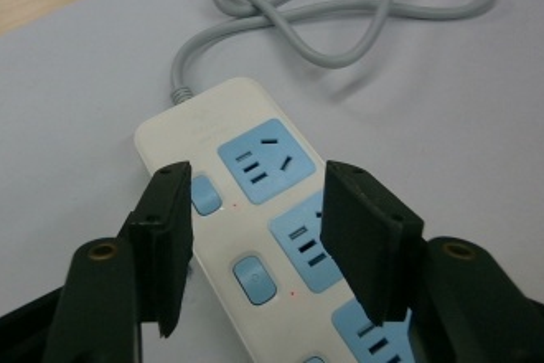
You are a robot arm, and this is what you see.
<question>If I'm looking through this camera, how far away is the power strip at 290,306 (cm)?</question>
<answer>13.4 cm</answer>
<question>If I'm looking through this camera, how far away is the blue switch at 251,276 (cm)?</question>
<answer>14.0 cm</answer>
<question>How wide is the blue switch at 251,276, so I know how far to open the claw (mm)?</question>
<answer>10 mm</answer>
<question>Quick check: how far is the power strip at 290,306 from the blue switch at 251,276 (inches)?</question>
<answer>0.7 in</answer>
